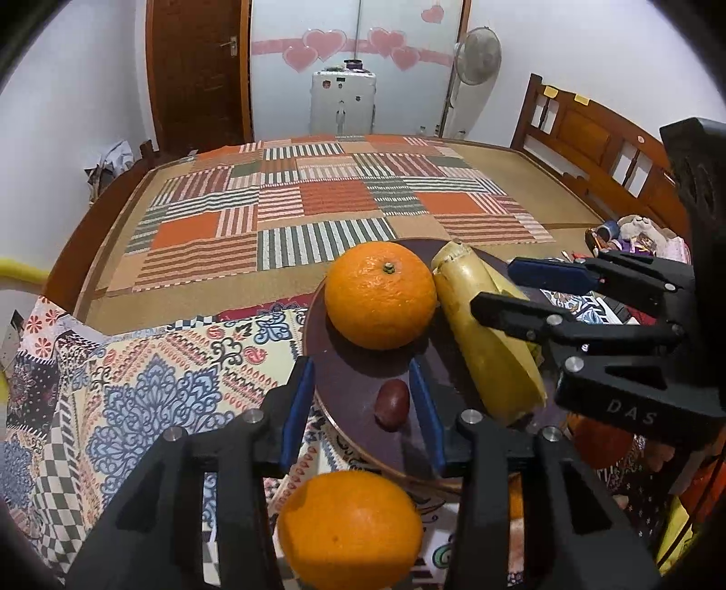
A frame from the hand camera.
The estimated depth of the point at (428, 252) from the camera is 22.9 cm.
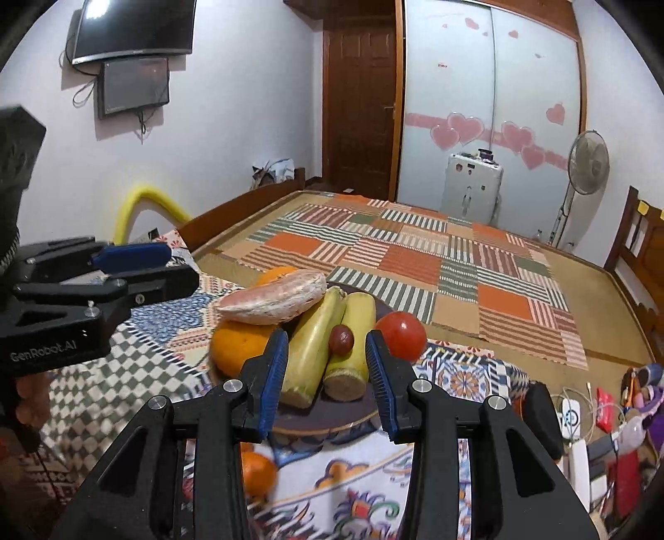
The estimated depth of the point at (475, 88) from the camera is 123.6 cm.
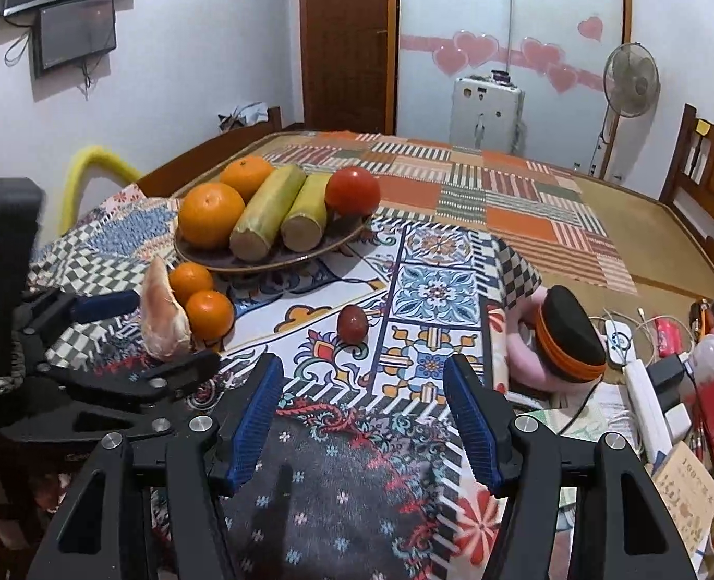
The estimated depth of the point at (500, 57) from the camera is 143.0 cm.
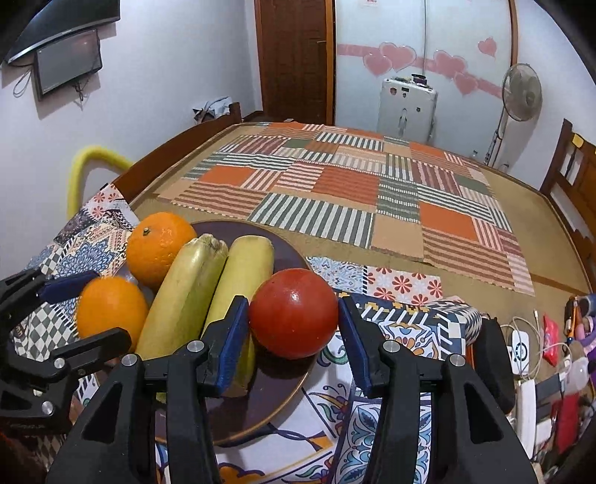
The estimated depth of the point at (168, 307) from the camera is 11.7 cm.
